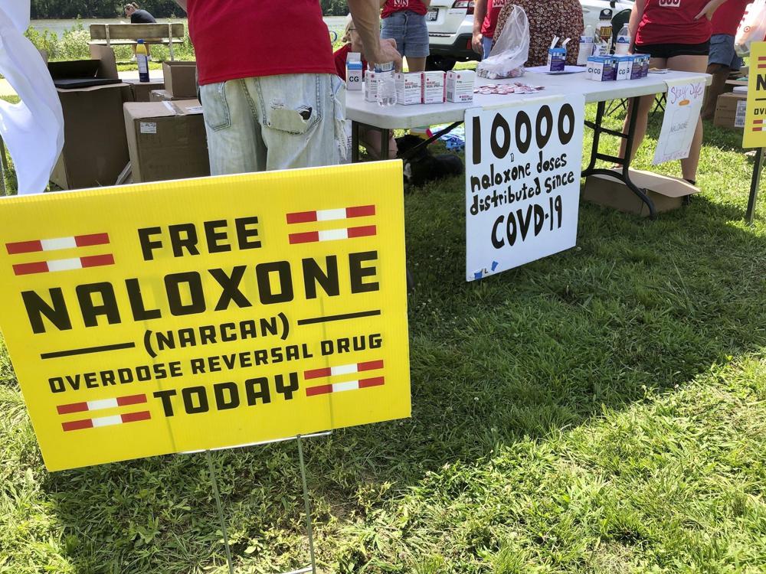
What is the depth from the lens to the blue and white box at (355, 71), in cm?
332.0
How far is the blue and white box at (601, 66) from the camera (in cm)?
356.4
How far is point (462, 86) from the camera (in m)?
2.861
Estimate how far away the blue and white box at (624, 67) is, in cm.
357.8
